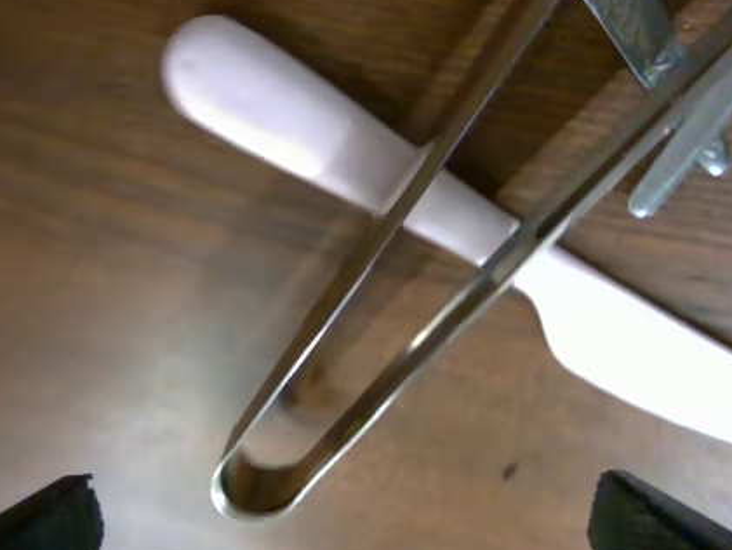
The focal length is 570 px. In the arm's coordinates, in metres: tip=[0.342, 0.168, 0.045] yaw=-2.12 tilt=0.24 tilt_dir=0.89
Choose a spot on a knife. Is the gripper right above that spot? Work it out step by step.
Knife: at (626, 345)
Where the gripper would land: (399, 351)
Gap right in the picture ~ 0.052 m
Gap up in the picture ~ 0.009 m
Picture right, in the arm's axes = (cos(yaw), sin(yaw)) = (cos(-2.12), sin(-2.12)) = (-0.522, -0.853)
Picture up, in the arm's axes = (-sin(yaw), cos(yaw)) = (0.853, -0.522)
Move = gap right * picture right + gap up * picture up = 0.052 * (-0.522, -0.853) + 0.009 * (0.853, -0.522) = (-0.019, -0.049) m
New position = tip + move = (0.342, 0.168) + (-0.019, -0.049) = (0.323, 0.119) m
Length of the move = sqrt((-0.019)**2 + (-0.049)**2) = 0.053 m
Lined up (within 0.02 m)? 0.053 >= 0.02, so no
